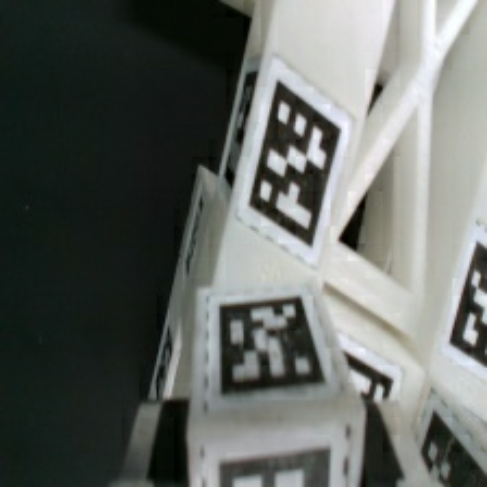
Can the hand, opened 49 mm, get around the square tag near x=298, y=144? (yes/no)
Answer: Yes.
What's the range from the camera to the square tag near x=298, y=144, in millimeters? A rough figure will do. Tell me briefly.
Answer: Approximately 99 mm.
